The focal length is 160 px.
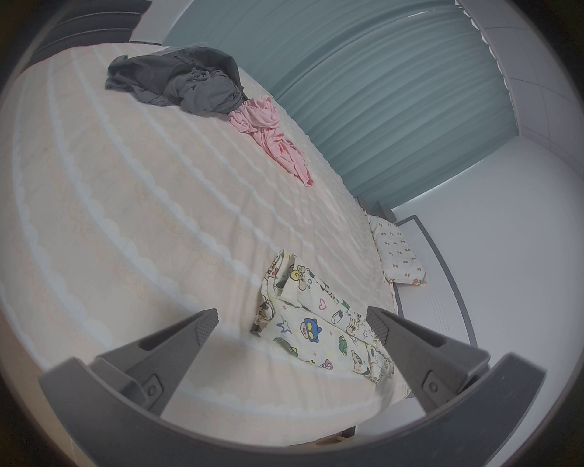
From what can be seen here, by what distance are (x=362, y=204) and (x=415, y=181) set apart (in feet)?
2.204

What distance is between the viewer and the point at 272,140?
416 millimetres

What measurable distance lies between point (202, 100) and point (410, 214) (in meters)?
1.870

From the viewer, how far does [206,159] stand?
24.7 centimetres

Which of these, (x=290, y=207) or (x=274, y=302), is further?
(x=290, y=207)

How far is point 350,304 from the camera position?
0.404 metres

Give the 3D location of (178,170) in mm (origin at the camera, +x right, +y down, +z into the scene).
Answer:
(-167, -93, 194)

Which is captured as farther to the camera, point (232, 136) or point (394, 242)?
point (394, 242)

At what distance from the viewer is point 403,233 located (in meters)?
1.320

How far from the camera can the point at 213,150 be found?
0.269 metres

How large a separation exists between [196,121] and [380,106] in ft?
4.990

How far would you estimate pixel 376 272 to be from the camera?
2.555ft

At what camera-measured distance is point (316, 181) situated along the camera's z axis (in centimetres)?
63.8

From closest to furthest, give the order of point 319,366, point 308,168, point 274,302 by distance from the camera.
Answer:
1. point 274,302
2. point 319,366
3. point 308,168

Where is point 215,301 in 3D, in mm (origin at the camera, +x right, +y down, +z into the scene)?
(-87, 78, 162)

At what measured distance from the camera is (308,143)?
3.160 feet

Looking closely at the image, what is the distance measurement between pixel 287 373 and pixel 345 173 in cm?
164.8

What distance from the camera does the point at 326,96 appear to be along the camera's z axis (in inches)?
42.05

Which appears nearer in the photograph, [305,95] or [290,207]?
[290,207]

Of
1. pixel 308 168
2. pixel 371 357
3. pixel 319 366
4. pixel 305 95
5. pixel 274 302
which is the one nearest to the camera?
pixel 274 302

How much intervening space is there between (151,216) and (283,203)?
275mm

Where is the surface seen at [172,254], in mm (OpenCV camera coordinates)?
(-130, 23, 148)

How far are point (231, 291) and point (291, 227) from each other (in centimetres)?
19.9
